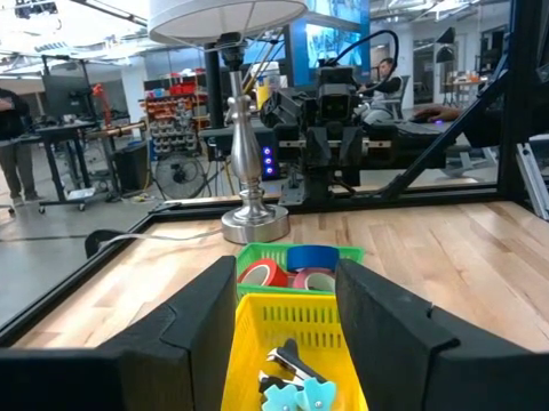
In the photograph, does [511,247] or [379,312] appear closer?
[379,312]

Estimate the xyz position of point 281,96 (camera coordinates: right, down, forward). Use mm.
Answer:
(11, -167, 569)

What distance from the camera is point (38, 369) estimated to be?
1.35 inches

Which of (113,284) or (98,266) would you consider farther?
(98,266)

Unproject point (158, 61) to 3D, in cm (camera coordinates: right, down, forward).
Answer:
(-119.5, -148.7, 373.8)

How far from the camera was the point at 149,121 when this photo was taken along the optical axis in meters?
3.418

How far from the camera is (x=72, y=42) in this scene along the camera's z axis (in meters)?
3.607

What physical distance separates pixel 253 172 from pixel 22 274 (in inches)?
85.41

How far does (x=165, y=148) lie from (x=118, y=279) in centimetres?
314.9

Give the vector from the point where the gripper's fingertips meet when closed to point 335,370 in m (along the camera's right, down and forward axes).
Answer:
(0.045, 0.112, 0.187)

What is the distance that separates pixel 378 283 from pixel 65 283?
0.485 m

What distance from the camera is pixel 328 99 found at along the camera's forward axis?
53.3 cm

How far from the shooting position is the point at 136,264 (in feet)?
1.639

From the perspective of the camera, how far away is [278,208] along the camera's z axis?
57.6 cm

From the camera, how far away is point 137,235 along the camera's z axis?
0.573 m

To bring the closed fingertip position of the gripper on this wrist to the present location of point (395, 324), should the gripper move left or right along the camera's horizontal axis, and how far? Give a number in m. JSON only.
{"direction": "right", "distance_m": 0.019}

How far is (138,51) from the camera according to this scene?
12.205 ft

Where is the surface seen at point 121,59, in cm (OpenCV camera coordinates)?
(-157.6, -150.4, 372.2)

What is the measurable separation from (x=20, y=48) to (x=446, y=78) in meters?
4.039

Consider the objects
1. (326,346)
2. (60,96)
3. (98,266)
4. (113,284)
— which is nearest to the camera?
(326,346)

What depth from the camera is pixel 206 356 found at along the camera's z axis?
69mm

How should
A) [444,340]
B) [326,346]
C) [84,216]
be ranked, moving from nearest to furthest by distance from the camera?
[444,340], [326,346], [84,216]

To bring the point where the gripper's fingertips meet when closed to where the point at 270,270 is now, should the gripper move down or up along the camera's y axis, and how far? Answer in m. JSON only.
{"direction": "down", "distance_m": 0.046}

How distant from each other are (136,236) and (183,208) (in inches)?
5.02

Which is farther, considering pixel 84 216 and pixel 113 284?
pixel 84 216

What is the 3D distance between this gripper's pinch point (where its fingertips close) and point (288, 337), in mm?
235

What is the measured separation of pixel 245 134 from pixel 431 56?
10.160 ft
